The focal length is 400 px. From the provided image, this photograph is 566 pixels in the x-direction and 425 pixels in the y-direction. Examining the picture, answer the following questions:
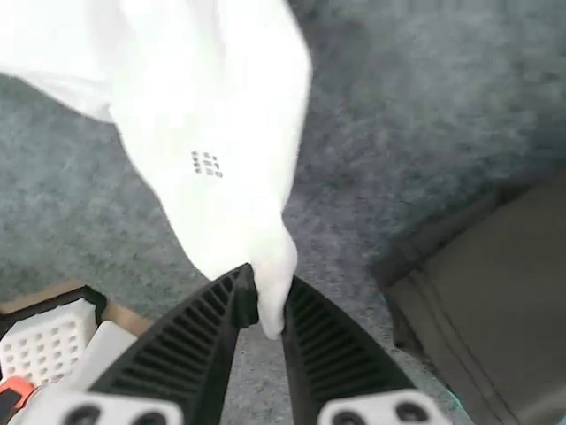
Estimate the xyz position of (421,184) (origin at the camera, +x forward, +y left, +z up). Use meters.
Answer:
(0.214, -0.069, 0.015)

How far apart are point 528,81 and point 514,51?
0.017 meters

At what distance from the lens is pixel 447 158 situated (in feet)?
0.685

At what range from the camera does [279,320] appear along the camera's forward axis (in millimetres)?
116

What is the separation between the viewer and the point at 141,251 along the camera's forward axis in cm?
22.6

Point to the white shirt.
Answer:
(221, 115)

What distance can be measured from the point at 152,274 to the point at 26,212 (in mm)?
74

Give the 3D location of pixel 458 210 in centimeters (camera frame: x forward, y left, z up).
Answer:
(22.1, -9.2, 0.1)

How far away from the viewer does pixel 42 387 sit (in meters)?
0.237

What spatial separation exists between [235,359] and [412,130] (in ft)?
0.582

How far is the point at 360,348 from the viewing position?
0.094 metres

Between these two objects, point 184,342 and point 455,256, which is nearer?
point 184,342

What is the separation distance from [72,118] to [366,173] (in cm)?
15.0

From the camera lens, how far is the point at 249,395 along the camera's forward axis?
27.3cm

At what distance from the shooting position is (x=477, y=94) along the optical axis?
0.196m

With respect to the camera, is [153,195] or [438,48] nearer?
[438,48]

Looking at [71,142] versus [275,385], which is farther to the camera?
[275,385]

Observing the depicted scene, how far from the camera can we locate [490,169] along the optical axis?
21.2cm
